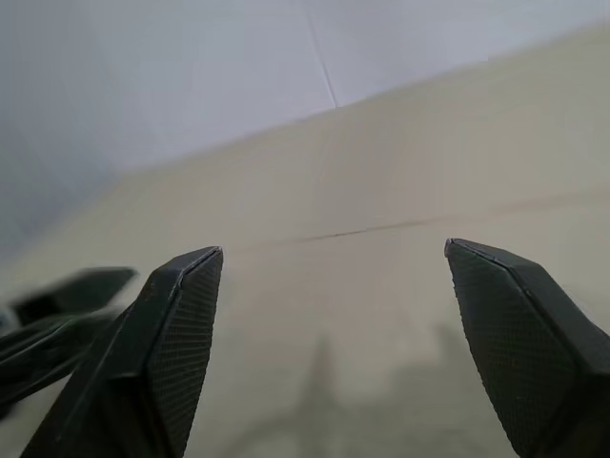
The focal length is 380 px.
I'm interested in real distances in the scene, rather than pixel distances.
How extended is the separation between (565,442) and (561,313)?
2.1 cm

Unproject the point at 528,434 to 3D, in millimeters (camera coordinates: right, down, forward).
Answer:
(42, 38, 68)

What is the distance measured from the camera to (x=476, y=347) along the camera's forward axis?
87mm

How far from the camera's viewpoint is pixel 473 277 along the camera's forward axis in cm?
8.8

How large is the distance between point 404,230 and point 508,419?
215mm

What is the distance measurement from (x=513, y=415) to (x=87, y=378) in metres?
0.077

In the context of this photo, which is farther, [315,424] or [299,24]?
[299,24]

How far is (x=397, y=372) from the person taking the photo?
189 millimetres

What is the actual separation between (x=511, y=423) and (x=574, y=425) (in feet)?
0.048

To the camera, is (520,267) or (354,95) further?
(354,95)

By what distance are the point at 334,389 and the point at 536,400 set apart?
146 mm

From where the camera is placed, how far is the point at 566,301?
0.218ft

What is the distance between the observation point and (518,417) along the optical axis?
0.231ft

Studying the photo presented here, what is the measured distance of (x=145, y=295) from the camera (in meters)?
0.071

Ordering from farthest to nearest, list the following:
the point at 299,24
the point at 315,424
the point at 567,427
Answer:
the point at 299,24 > the point at 315,424 > the point at 567,427

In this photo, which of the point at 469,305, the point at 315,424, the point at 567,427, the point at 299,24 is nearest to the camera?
the point at 567,427

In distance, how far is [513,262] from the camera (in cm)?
7.7

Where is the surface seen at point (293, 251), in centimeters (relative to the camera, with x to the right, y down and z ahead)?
(-0.7, 1.9, 32.4)

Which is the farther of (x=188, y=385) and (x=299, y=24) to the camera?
(x=299, y=24)

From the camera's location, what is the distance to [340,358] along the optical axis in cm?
21.3

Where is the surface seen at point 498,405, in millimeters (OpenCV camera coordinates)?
(41, 37, 77)

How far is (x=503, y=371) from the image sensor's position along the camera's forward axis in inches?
2.93
